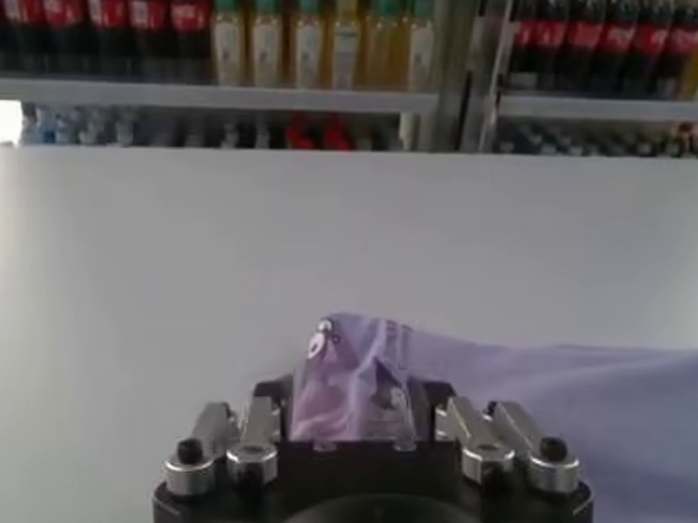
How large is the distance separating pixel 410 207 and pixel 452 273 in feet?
0.327

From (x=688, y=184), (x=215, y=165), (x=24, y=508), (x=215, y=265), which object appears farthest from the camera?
(x=688, y=184)

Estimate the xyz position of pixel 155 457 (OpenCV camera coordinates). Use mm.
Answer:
(-86, 87, 240)

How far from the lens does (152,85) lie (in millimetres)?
970

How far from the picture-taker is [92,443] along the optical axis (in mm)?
242

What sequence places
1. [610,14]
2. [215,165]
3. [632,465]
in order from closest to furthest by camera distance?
[632,465], [215,165], [610,14]

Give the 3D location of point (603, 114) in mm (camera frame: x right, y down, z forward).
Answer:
(517, -300, 1142)

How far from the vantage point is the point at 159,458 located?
9.41 inches

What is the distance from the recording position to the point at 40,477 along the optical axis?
22.5 centimetres

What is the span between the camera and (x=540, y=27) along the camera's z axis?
105.6 centimetres

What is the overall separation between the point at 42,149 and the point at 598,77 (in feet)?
3.431

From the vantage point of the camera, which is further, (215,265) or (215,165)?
(215,165)

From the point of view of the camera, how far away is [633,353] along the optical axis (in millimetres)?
330

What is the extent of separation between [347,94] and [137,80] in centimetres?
38.6

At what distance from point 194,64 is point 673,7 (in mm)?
919

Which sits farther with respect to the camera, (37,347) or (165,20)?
(165,20)

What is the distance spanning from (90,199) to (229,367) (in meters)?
0.231

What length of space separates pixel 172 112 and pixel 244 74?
302mm

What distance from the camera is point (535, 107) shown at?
3.639 feet

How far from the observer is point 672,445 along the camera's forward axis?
0.268 m

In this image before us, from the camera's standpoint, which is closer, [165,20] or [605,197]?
[605,197]

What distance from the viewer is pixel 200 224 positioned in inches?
16.44

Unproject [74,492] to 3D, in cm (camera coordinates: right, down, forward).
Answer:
(-11.4, 9.6, 22.1)
